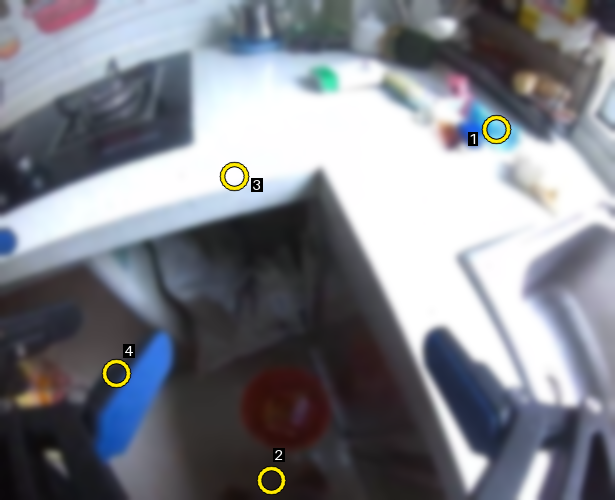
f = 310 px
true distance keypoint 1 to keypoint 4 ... 50.0cm
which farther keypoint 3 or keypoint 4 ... keypoint 3
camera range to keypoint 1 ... 36.8cm
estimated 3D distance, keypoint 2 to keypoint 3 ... 90.6cm
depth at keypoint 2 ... 74.7cm
